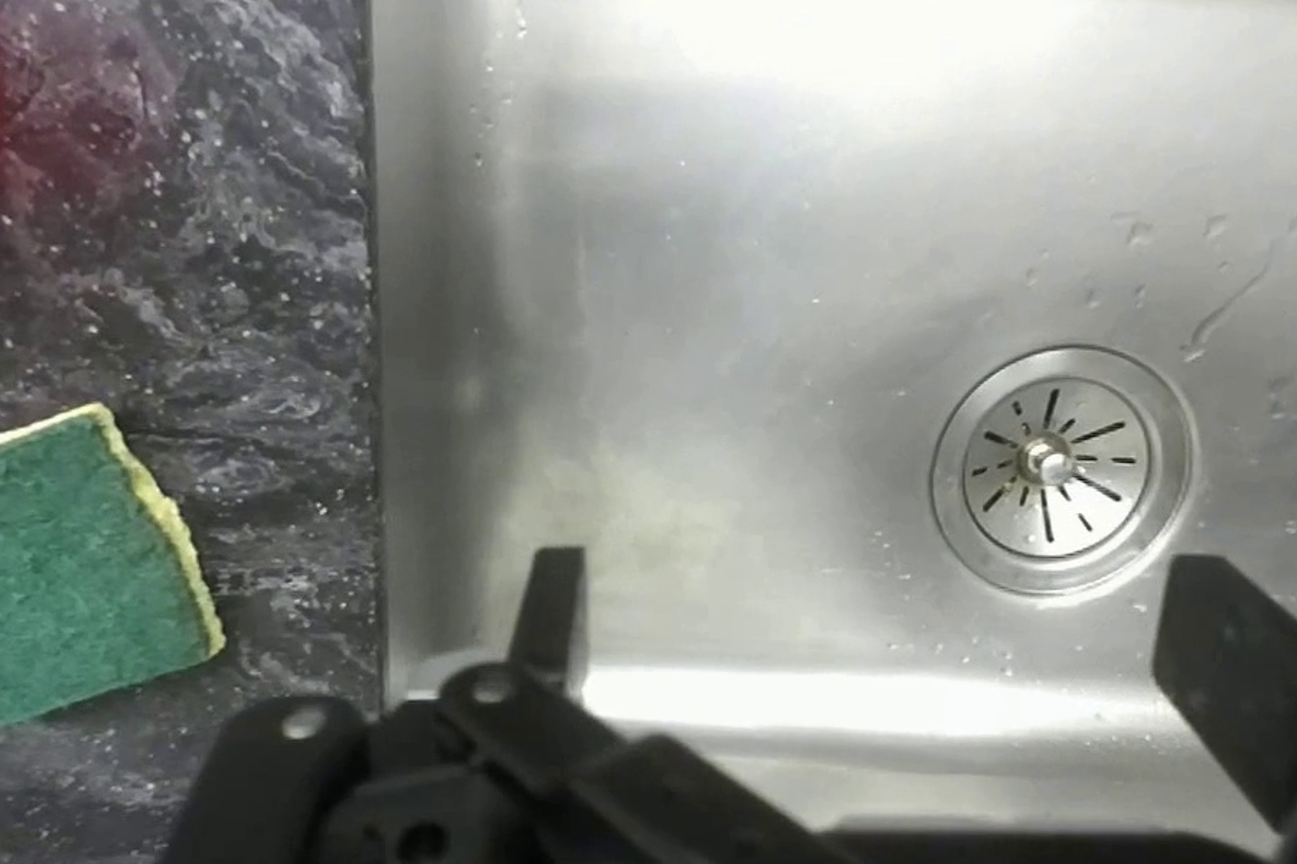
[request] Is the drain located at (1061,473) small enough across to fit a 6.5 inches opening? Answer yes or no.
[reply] yes
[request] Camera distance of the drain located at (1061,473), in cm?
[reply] 46.0 centimetres
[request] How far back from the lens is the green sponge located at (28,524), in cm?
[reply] 29.1 centimetres
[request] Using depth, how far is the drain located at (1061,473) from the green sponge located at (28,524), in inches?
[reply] 15.1 inches
